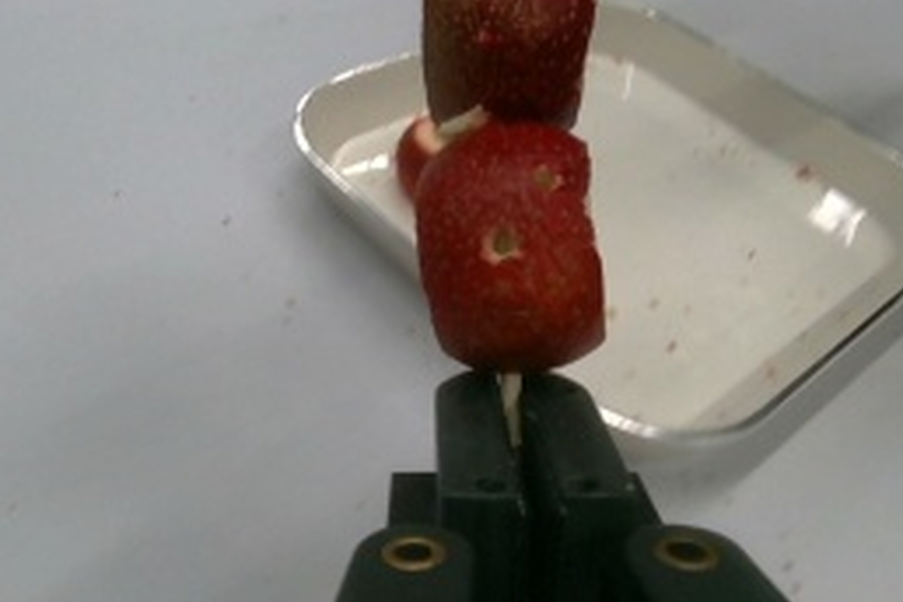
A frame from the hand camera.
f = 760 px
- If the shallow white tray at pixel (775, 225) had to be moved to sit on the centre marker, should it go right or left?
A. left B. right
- A
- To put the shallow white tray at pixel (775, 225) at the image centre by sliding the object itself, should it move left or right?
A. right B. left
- B
